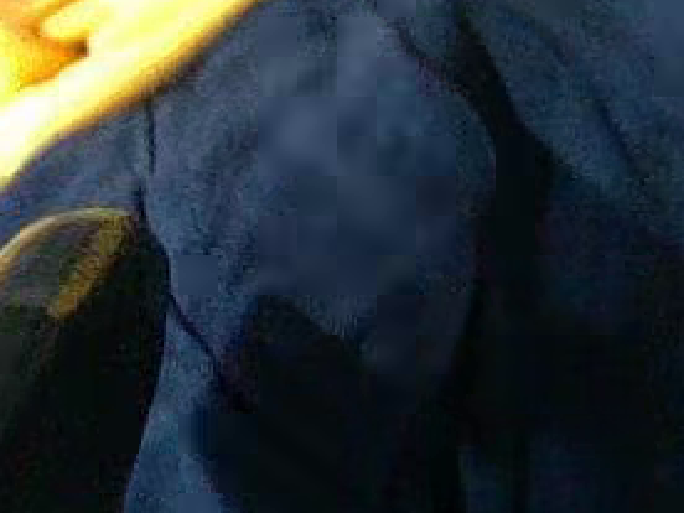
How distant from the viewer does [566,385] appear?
12.6 centimetres

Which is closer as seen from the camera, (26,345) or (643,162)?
(26,345)

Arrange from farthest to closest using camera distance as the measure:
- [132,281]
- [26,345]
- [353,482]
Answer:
[353,482] → [132,281] → [26,345]

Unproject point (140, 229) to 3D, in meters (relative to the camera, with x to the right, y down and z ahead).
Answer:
(-0.020, -0.003, 0.102)

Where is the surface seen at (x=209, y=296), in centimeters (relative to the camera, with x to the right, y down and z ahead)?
(-1.6, 0.5, 12.4)

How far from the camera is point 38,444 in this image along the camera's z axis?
0.234 feet

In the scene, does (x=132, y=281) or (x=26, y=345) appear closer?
(x=26, y=345)

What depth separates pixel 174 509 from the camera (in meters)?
0.114

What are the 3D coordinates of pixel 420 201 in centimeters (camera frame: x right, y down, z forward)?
(0.9, -0.6, 11.7)

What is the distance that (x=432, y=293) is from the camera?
0.115 metres

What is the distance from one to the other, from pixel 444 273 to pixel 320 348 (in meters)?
0.016

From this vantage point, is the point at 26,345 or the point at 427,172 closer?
the point at 26,345

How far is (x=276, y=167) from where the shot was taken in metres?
0.128

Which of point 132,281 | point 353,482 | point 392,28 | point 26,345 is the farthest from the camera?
point 392,28

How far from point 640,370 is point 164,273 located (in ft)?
0.198

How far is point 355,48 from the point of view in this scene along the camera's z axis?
13.5 cm

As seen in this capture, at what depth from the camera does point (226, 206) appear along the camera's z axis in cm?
12.9

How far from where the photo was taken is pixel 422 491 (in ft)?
0.388

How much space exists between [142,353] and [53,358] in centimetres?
2.7

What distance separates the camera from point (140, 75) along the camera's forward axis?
166 millimetres

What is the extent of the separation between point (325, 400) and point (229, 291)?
0.059 ft

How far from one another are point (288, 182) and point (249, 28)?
0.155ft
